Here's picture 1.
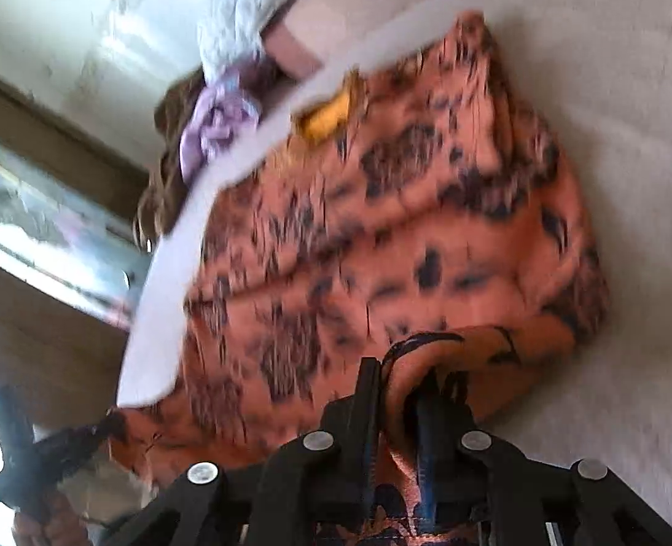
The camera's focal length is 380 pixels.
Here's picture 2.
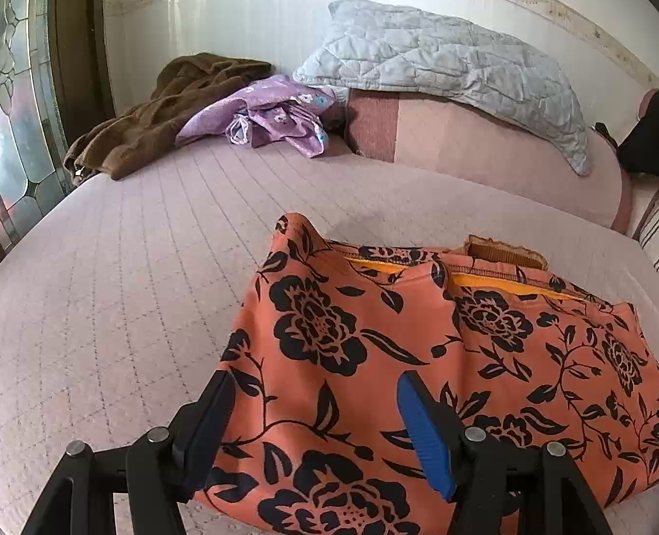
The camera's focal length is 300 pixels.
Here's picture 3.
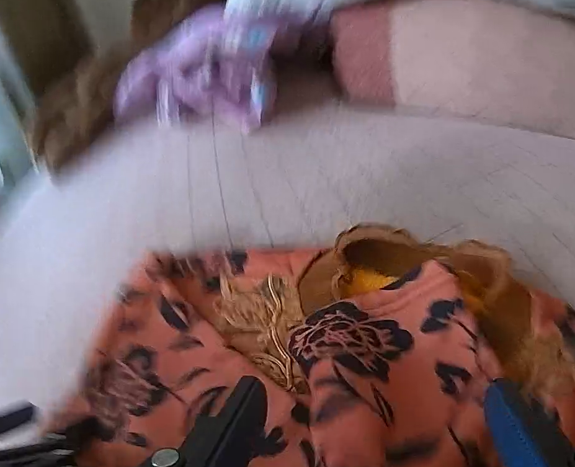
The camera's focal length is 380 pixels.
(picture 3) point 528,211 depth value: 263 mm.
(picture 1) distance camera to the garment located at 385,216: 268 mm.
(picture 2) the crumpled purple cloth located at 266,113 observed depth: 472 mm.
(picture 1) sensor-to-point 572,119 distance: 198 mm.
